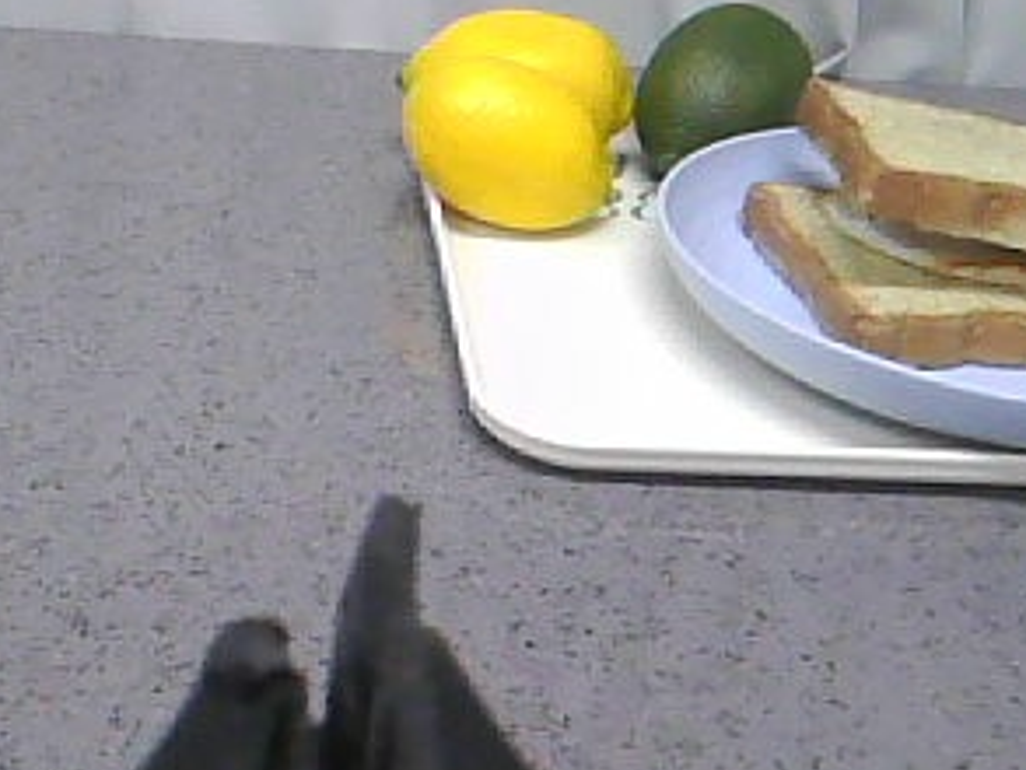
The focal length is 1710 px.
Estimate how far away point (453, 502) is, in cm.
49.1
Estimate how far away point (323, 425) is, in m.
0.521
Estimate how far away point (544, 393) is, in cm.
54.6
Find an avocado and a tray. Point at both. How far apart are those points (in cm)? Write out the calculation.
Avocado: pixel (719, 78), depth ~ 66.6 cm
Tray: pixel (576, 351), depth ~ 57.3 cm
Offset in the image plane ~ 12.6 cm
Depth offset = 66.6 - 57.3 = 9.3 cm
Straight-line distance = sqrt(offset in the image plane**2 + depth offset**2) = sqrt(12.6**2 + 9.3**2) = 15.7 cm
